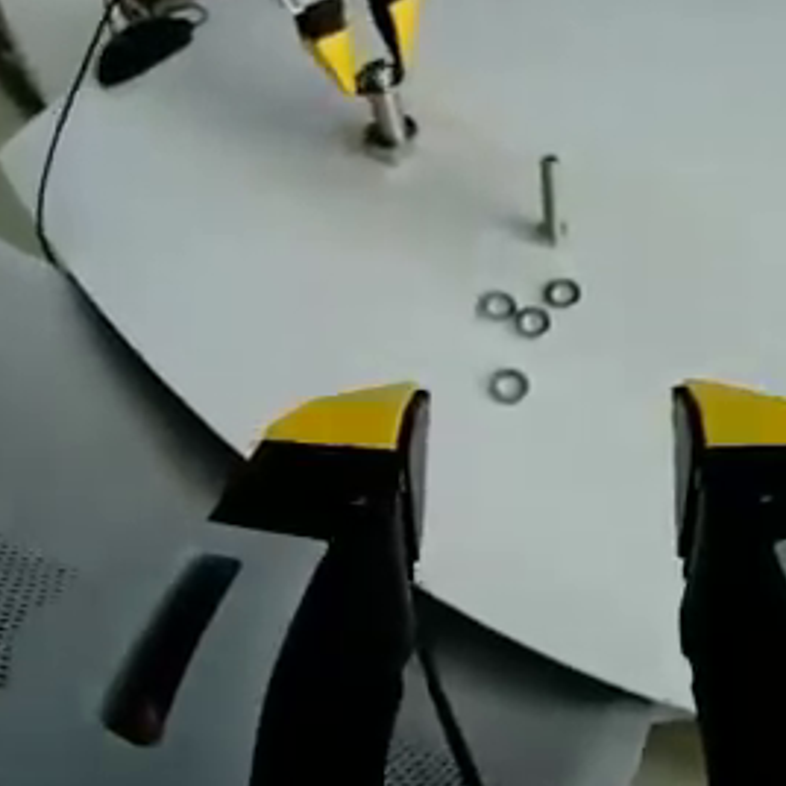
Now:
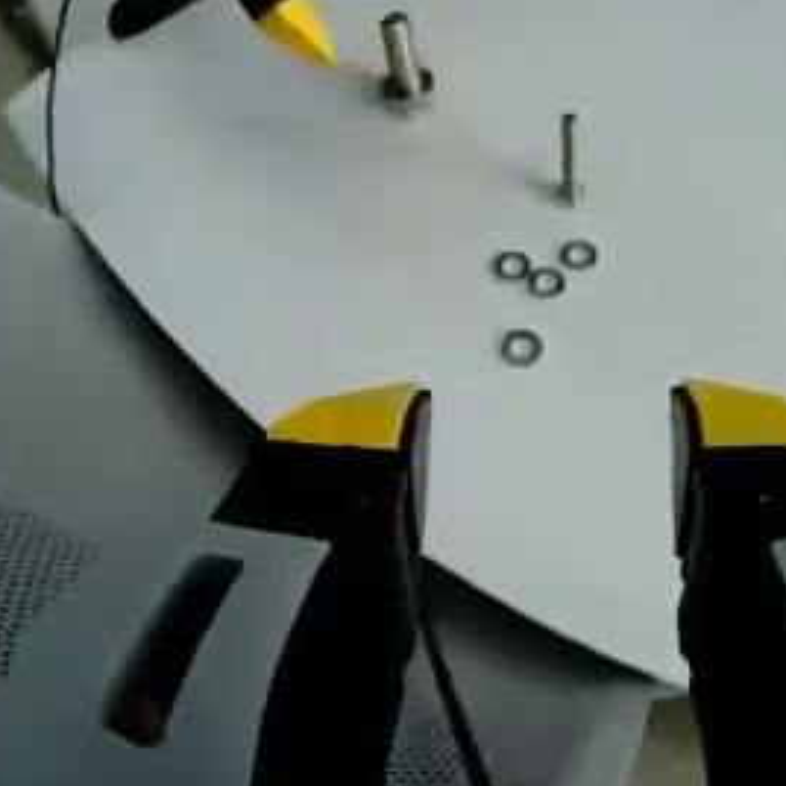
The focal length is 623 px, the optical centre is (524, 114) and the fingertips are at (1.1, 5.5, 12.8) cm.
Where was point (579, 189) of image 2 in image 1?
[561, 228]
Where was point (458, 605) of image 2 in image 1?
[455, 637]
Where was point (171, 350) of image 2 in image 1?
[165, 395]
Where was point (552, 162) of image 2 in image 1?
[534, 203]
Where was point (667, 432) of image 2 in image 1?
[668, 435]
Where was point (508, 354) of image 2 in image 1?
[496, 391]
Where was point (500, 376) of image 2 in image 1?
[488, 413]
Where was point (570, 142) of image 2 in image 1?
[551, 183]
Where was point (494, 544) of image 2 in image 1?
[490, 572]
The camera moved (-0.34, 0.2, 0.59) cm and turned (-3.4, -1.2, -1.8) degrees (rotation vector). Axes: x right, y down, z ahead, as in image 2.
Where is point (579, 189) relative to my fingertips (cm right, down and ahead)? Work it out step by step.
In image 1: (561, 228)
Lens distortion: small
Corrected for the turn = (561, 228) rotated by (3.4, 1.2, 1.8) degrees = (571, 192)
Disparity in x = 571 - 579 = -8 px, too small to triangulate
Depth ≈ 33.3 cm
Right of the camera = (x - centre x) × depth / focal length = (579 - 524) × 33.3 / 623 = 2.9 cm
Down from the camera = (y - centre y) × depth / focal length = (189 - 114) × 33.3 / 623 = 4.0 cm
Offset = (right, down, depth) - fingertips = (2.9, 4.0, 33.3) - (1.1, 5.5, 12.8) = (1.8, -1.5, 20.5) cm
If I closed now, would that point be between the fingertips? no
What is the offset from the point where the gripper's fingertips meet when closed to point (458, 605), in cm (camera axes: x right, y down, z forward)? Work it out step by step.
In image 1: (455, 637)
Lens distortion: too large to triangulate
Depth ≈ 18.5 cm
Right of the camera ≈ -2.5 cm
Down from the camera ≈ 19.1 cm
Offset = (right, down, depth) - fingertips = (-2.5, 19.1, 18.5) - (1.1, 5.5, 12.8) = (-3.6, 13.6, 5.7) cm
If I closed now, would that point be between the fingertips? no
